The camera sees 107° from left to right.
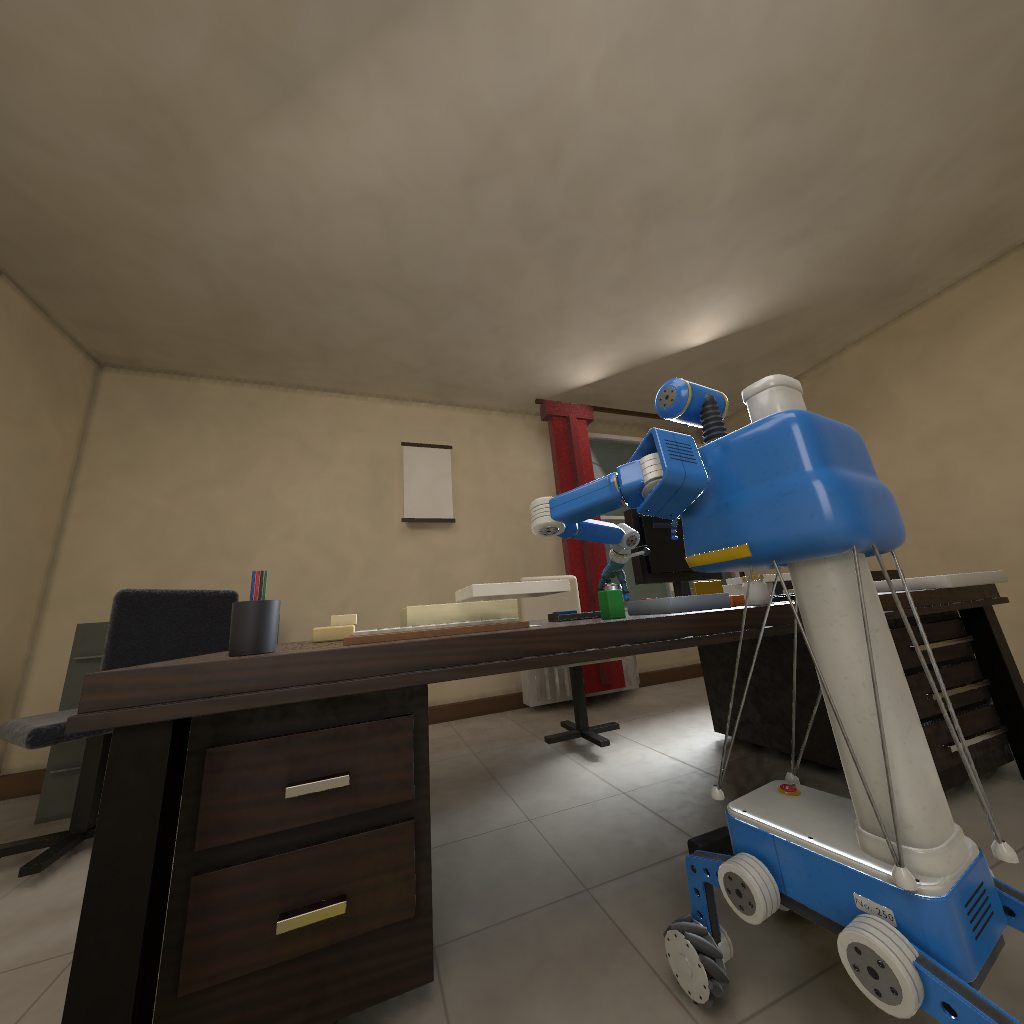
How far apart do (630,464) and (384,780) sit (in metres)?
0.954

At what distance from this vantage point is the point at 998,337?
8.932ft

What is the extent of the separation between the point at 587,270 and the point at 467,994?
3.260 m

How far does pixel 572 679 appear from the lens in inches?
94.86

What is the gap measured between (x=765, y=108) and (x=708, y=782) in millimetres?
3143

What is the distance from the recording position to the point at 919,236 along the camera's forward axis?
2514 millimetres

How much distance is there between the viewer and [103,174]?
1.821 meters

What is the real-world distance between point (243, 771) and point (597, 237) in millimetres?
2934

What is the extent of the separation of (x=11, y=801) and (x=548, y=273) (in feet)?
14.955

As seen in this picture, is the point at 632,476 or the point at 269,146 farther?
the point at 269,146

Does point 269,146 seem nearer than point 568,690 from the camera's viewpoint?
Yes

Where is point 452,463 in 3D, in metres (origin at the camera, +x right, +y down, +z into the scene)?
(-0.607, -0.494, 3.851)

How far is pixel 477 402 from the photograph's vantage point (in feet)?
13.147

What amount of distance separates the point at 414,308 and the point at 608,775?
3.147m

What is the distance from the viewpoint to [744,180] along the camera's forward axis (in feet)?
6.842

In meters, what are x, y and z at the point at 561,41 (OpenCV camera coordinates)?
(0.199, -1.894, 1.520)

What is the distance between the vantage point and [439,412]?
12.998ft

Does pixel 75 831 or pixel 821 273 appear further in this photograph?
pixel 821 273

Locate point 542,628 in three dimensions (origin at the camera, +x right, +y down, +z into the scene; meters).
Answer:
(0.073, 0.278, 0.903)

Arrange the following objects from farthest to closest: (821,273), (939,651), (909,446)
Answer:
(909,446) → (821,273) → (939,651)

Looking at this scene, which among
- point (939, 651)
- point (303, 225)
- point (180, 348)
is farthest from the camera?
point (180, 348)

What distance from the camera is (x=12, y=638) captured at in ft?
7.700

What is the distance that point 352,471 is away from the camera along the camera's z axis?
11.450ft
